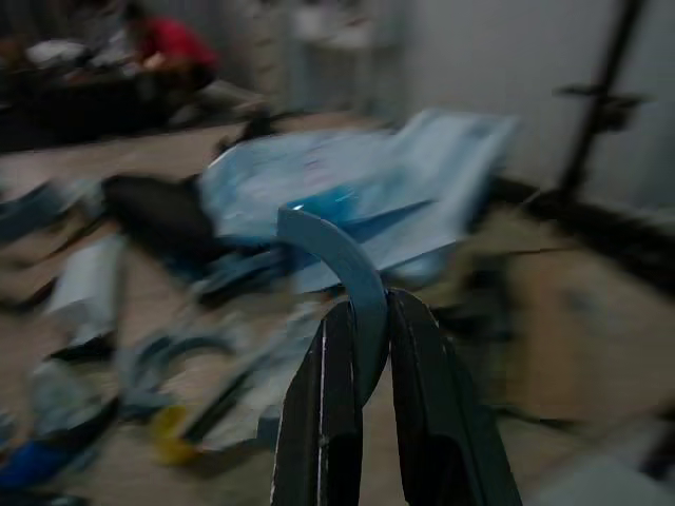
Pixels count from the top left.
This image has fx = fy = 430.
### So is the curved blue-grey plastic strip at (340, 264) further from the camera than 1.7in, would you say?
Yes

### Range to the surface at (570, 413)?
I'd say 10.3in.

### Determine whether the surface at (378, 228) is positioned at a distance of less than 20in from the camera.
Yes

### camera to the surface at (460, 366) distance pls
3.1in from the camera.

### I want to know how far the surface at (403, 150) is from the camera.
Roughly 15.7in.

### Can you estimate how far the surface at (570, 413) is from the curved blue-grey plastic strip at (340, 264)?
About 9.2in apart.

### Tell me the distance between the camera and the surface at (39, 326).
I'd estimate 12.3in.

